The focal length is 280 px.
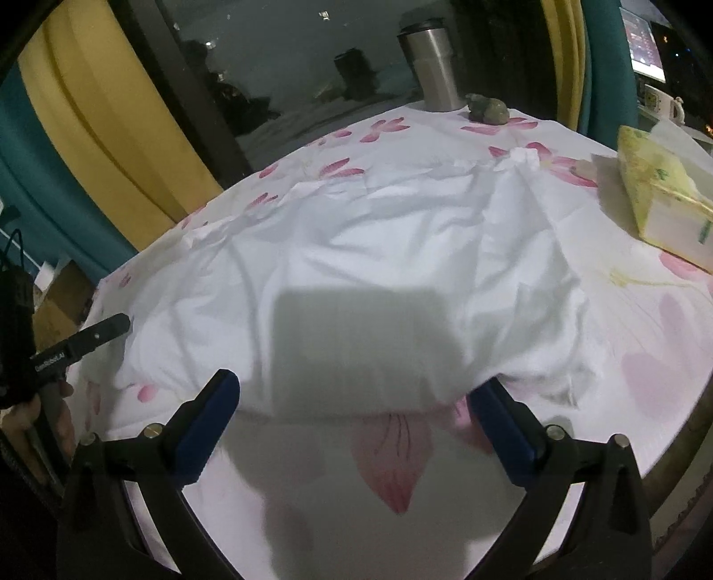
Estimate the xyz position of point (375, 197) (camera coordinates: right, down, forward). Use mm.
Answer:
(16, -78, 209)

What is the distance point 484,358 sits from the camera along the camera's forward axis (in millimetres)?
104

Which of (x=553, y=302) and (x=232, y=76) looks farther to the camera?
(x=232, y=76)

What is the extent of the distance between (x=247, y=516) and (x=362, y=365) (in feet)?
0.34

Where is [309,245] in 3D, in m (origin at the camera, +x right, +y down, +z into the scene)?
(-0.027, -0.030, 0.160)

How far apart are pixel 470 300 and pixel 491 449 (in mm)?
68

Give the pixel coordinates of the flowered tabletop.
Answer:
(645, 357)

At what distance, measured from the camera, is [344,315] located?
0.442ft

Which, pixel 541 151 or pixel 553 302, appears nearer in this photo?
pixel 553 302

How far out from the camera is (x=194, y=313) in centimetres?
16.9

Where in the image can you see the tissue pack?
[664,209]

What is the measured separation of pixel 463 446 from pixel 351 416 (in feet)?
0.17

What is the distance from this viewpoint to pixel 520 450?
60mm

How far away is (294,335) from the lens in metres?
0.14

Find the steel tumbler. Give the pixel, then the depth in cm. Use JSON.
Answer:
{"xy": [434, 67], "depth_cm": 29.7}

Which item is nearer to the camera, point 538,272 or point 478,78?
point 538,272

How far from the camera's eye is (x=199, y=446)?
6.6 cm

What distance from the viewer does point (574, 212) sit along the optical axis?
13.9 centimetres

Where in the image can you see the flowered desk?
[645,379]

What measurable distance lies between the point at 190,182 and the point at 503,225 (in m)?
0.52

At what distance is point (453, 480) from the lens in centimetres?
8.7
